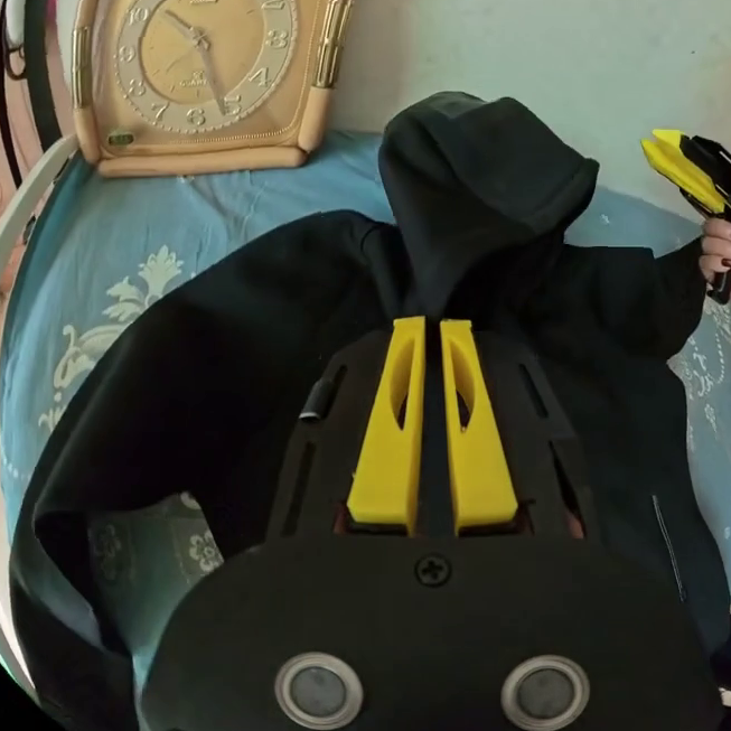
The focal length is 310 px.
Operator: is pixel x=157, y=245 further away than 0.2 metres from cam
Answer yes or no.
Robot: yes
Operator: If you stretched a string from pixel x=265, y=185 straight to pixel x=375, y=484, how long would it be?
Robot: 0.416 metres
Operator: Please determine how far apart pixel x=317, y=116 and pixel x=237, y=124 are.
Robot: 0.116 metres
Operator: Does the camera see pixel x=265, y=185 at a greater distance than pixel x=169, y=330? Answer yes or no.
Robot: yes
Operator: Please report the distance between the lens and pixel x=317, y=116.
Robot: 0.340 metres
Operator: What's the distance from my viewpoint to pixel x=614, y=338?
Robot: 0.294 metres
